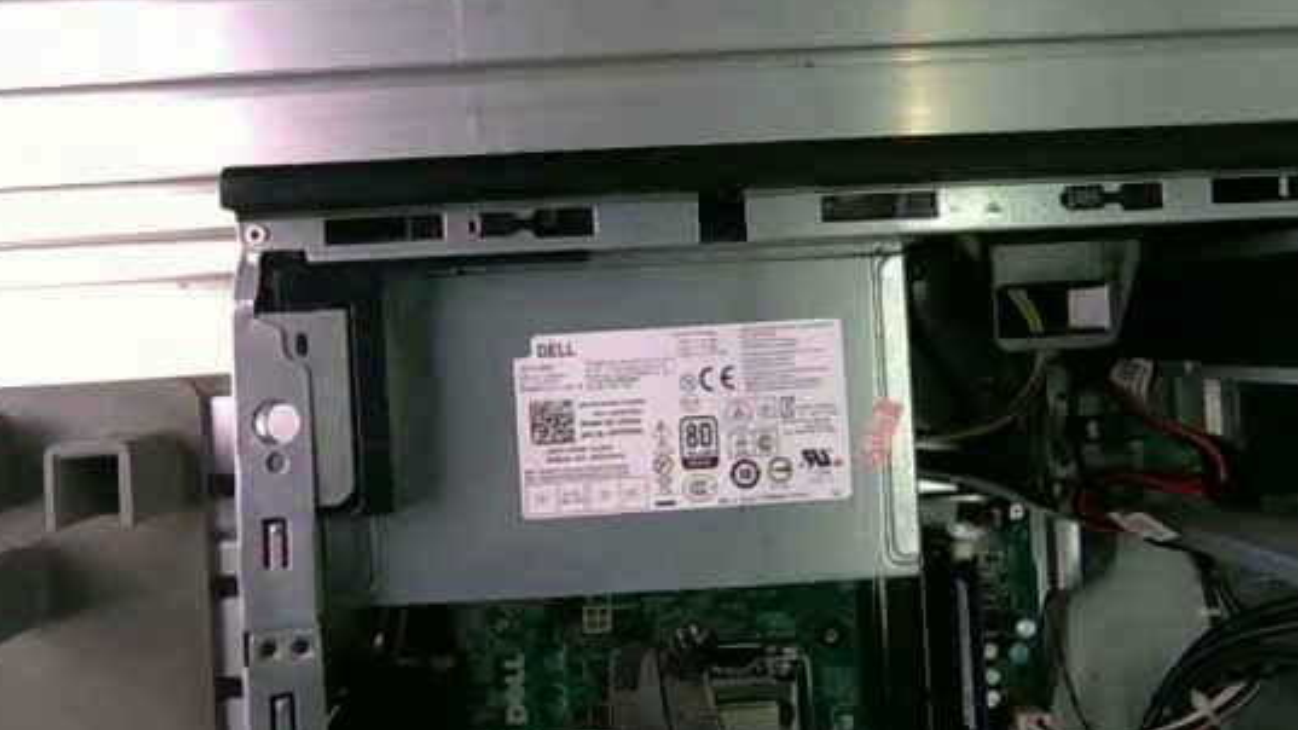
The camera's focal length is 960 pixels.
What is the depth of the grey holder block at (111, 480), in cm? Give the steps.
Real span: about 5.0 cm
Endpoints: (45, 487), (187, 474)
Apparent span = sqrt((187 - 45)^2 + (487 - 474)^2) = 143 px
Distance from the camera = focal length * real span / apparent span = 960 * 5.0 / 143 = 33.6 cm
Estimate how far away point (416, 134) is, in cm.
38.3
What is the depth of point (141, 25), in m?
0.382
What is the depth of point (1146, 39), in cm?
39.1
